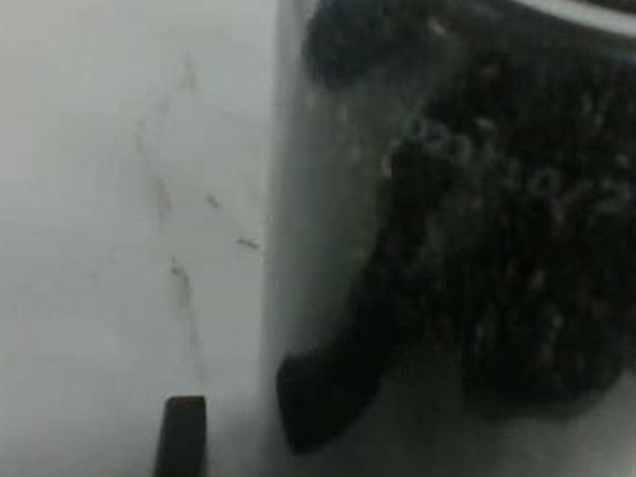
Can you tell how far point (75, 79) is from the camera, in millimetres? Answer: Approximately 292 millimetres.
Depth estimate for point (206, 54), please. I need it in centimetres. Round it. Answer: It's about 30 centimetres away.
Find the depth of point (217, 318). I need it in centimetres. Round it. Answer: 25 centimetres from the camera.
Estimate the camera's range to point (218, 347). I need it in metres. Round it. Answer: The depth is 0.25 metres.
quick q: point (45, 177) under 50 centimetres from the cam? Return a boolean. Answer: true
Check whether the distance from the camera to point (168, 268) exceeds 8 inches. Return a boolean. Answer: true
